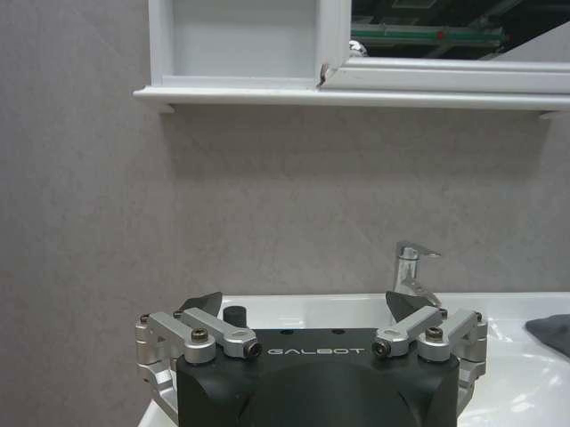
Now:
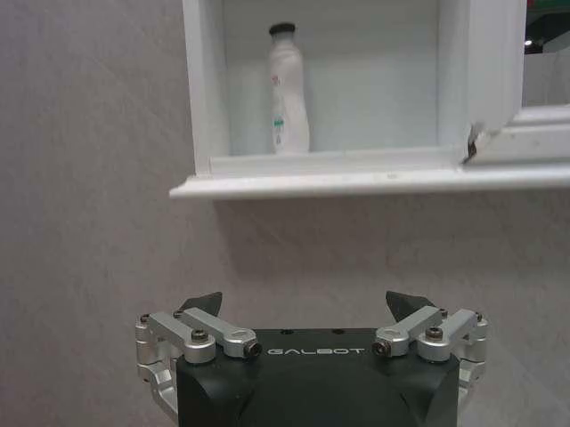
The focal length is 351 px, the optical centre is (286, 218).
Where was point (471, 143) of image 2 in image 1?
[322, 75]
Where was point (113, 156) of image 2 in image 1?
[82, 81]
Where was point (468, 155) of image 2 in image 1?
[320, 82]
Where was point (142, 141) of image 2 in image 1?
[106, 72]
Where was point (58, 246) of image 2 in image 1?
[29, 151]
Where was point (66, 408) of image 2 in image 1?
[27, 288]
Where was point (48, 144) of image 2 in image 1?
[26, 68]
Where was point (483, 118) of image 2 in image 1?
[328, 60]
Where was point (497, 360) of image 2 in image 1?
[353, 236]
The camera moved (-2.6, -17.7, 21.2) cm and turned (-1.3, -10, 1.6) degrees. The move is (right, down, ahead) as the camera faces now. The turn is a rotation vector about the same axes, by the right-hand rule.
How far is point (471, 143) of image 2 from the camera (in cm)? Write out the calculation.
Match in image 1: (322, 75)
Lens distortion: small
Corrected for the turn = (322, 75) rotated by (1.3, 10, -1.6) degrees = (382, 59)
Parallax in x = 382 - 471 = -89 px
Pixels from centre = 382 - 286 = 96 px
Depth = (focal length * move right - pixels from centre * move ahead) / parallax = (351 * (-2.6) - 96 * 21.2) / (-89) = (-912.6 - 2035.2) / (-89) = -2947.8 / (-89) = 33.1 cm
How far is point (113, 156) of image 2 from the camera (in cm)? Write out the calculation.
Match in image 1: (82, 81)
Lens distortion: small
Corrected for the turn = (82, 81) rotated by (1.3, 10, -1.6) degrees = (152, 88)
Parallax in y = 88 - 156 = -68 px
Pixels from centre = 88 - 218 = -130 px
Depth = (focal length * move down - pixels from centre * move ahead) / parallax = (351 * (-17.7) - (-130) * 21.2) / (-68) = (-6212.7 - (-2756)) / (-68) = -3456.7 / (-68) = 50.8 cm
